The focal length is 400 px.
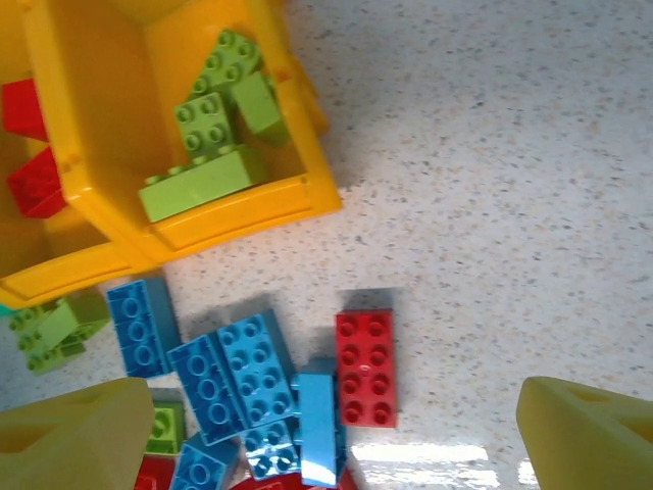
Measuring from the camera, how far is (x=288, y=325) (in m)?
0.255

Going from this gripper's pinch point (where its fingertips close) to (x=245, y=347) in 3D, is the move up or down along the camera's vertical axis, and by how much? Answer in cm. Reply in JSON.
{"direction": "down", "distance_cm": 2.5}

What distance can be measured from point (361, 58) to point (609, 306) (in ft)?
0.645

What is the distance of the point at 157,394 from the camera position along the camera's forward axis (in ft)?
0.921

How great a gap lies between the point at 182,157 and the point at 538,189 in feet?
0.722

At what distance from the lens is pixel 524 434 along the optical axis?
0.091 m

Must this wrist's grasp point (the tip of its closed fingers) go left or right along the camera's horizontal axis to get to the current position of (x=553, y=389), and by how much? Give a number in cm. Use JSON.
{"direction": "right", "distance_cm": 4.5}

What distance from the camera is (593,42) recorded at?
0.209 m

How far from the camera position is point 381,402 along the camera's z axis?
22.2cm

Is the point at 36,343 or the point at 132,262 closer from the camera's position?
the point at 132,262

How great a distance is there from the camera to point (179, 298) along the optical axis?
0.903 feet

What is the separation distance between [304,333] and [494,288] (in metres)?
0.116

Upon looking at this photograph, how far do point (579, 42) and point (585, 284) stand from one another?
0.423 feet

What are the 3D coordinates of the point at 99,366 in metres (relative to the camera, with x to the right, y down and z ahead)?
(-0.170, 0.087, 0.294)

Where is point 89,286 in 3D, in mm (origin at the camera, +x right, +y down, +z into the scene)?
(-159, 25, 263)

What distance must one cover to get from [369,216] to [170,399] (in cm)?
18.8

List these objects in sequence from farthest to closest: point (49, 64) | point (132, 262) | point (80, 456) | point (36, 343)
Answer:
1. point (36, 343)
2. point (132, 262)
3. point (49, 64)
4. point (80, 456)

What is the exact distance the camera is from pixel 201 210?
21.7 centimetres

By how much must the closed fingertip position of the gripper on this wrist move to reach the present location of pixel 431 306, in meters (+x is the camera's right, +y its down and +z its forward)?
(0.059, -0.001, 0.139)

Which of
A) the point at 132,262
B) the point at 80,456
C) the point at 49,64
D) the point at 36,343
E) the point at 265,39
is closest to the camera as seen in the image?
the point at 80,456

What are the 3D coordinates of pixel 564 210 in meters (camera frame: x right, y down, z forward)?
(0.128, -0.021, 0.214)

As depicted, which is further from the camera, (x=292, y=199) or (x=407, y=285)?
(x=407, y=285)

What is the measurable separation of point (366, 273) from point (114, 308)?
0.551ft

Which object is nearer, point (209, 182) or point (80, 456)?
point (80, 456)

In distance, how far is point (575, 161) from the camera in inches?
8.34

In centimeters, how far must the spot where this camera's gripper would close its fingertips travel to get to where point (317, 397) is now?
13.3

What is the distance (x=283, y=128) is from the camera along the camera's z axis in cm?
22.8
